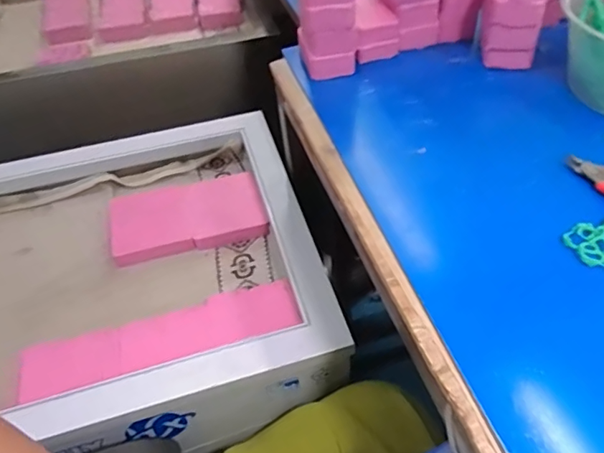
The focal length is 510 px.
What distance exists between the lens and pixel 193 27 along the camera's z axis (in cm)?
89.7

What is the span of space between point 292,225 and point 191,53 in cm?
35.8

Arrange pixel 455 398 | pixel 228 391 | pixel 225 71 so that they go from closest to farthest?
1. pixel 455 398
2. pixel 228 391
3. pixel 225 71

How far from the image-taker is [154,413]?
0.46 m

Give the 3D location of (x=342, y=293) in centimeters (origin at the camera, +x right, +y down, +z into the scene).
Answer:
(9.1, 14.7, 111.1)

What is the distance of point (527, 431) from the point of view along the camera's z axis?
0.845 ft

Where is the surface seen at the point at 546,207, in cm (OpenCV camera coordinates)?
(17.7, -1.4, 35.7)

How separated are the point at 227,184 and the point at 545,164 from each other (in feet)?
1.32

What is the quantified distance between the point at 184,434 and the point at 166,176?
1.145ft

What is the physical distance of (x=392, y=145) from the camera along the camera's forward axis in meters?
0.42

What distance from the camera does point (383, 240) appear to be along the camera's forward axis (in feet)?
1.16

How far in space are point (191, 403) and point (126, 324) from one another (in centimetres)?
12.7

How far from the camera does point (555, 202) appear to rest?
35.9cm

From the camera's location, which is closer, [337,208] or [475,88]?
[337,208]

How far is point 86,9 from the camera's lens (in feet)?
3.08

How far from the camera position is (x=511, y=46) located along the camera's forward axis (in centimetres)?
46.7

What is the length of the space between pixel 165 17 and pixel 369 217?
689 mm

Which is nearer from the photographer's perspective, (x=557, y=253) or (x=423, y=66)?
(x=557, y=253)

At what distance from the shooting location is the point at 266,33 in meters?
0.78

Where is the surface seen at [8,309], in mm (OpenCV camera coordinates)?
(-325, 92, 578)

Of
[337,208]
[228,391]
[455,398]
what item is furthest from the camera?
[228,391]

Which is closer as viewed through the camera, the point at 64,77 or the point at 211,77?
the point at 64,77
